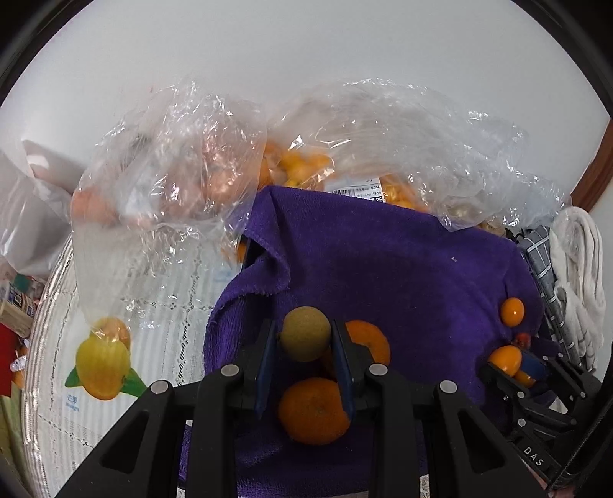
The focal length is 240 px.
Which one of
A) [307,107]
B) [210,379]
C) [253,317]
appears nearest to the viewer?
[210,379]

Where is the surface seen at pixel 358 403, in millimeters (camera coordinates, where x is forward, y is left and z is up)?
(66, -18, -45)

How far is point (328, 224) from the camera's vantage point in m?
0.197

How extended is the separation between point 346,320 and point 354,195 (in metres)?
0.113

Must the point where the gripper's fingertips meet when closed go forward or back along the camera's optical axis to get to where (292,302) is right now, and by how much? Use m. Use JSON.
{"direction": "forward", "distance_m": 0.033}

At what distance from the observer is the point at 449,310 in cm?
18.1

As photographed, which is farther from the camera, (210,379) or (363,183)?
(363,183)

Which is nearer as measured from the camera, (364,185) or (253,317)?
(253,317)

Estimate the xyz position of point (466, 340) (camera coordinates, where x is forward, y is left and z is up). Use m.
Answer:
(0.165, -0.145, -0.067)

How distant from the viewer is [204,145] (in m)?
0.160

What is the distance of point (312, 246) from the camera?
0.195 m

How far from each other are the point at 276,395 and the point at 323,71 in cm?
28.7

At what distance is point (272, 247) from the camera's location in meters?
0.152

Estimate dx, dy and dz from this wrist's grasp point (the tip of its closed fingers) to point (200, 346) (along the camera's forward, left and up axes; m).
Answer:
(0.007, 0.068, -0.019)

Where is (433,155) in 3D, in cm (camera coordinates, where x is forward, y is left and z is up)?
(21.5, -14.6, 12.4)

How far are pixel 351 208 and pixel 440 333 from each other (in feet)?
0.432

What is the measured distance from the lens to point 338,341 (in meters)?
0.097

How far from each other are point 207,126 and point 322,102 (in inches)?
4.72

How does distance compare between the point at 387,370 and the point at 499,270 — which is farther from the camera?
the point at 499,270

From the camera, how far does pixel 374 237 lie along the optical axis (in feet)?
0.675

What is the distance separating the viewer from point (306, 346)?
0.106 meters

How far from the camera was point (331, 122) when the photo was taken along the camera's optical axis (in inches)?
7.80

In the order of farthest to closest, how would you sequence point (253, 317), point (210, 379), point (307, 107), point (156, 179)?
point (307, 107) > point (156, 179) > point (253, 317) > point (210, 379)

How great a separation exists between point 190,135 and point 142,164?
0.048 m

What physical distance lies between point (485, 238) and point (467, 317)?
0.103 m

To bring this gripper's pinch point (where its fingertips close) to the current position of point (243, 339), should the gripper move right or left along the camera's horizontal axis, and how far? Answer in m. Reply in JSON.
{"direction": "left", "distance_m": 0.031}

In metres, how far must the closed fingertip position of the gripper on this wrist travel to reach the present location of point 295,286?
0.045
